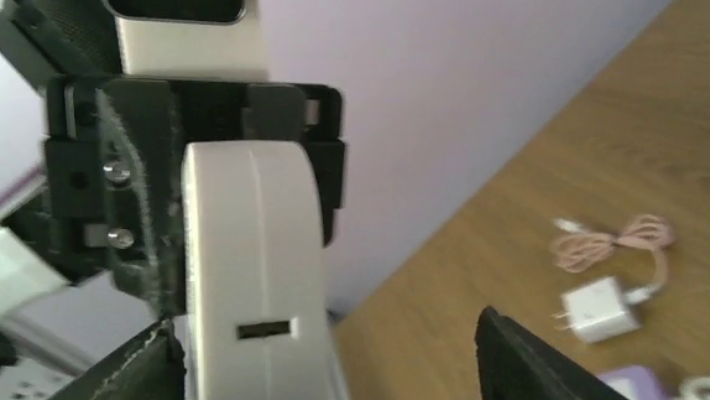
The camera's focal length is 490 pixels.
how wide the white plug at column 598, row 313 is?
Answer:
5 centimeters
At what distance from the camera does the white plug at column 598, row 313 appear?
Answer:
38 centimeters
